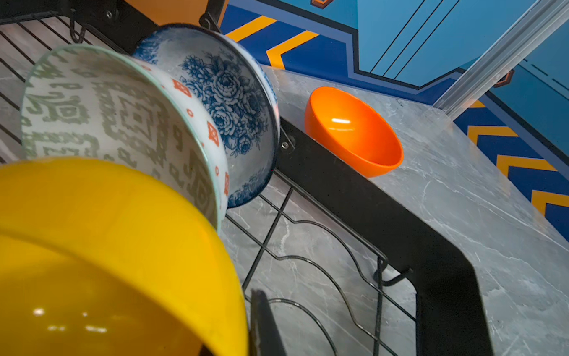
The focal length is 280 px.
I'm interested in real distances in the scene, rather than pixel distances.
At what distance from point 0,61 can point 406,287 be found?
0.38 metres

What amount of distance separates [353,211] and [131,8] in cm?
24.8

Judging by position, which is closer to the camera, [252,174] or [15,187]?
[15,187]

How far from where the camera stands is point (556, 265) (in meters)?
0.47

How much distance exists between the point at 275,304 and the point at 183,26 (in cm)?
18.1

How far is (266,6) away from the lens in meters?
0.39

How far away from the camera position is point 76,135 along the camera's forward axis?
148mm

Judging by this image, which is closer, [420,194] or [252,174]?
[252,174]

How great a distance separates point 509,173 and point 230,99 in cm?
67.0

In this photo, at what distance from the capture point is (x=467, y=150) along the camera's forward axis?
59.9cm

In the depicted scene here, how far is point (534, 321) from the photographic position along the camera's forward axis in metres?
0.36

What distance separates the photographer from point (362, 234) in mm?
256

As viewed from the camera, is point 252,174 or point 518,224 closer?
point 252,174

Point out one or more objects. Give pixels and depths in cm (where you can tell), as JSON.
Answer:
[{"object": "yellow bowl", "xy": [23, 270]}, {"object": "green bowl", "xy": [110, 109], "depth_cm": 15.1}]

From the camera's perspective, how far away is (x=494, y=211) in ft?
1.58

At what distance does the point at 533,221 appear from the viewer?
1.735 ft

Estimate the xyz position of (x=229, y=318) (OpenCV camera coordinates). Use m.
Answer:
(-0.013, 0.030, 0.068)

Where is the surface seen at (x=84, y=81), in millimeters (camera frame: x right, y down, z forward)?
(-103, -46, 127)
